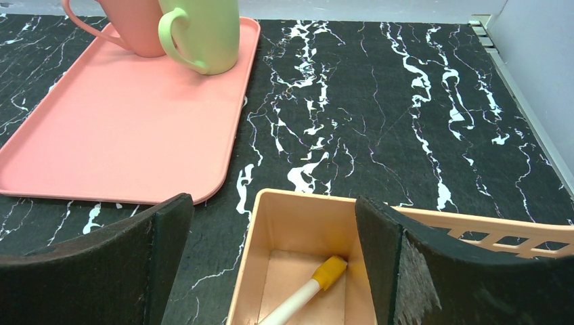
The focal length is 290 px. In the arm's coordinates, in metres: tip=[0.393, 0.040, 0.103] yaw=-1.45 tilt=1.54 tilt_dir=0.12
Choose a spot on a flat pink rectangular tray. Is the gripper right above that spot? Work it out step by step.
Flat pink rectangular tray: at (122, 129)
Going straight down, the gripper lands at: (279, 263)
Error right in the picture ≈ -0.165 m
Error up in the picture ≈ 0.142 m
Picture right, in the arm's axes = (cos(yaw), sin(yaw)) = (cos(-1.45), sin(-1.45)) = (0.121, -0.993)
Picture up, in the arm's axes = (-sin(yaw), cos(yaw)) = (0.993, 0.121)
Move = error right × picture right + error up × picture up = -0.165 × (0.121, -0.993) + 0.142 × (0.993, 0.121) = (0.121, 0.181) m
Goal = tip + move = (0.393, 0.040) + (0.121, 0.181) = (0.514, 0.221) m
Length of the move = √(0.121² + 0.181²) = 0.218 m
Lined up (within 0.02 m)? 0.218 ≥ 0.02, so no
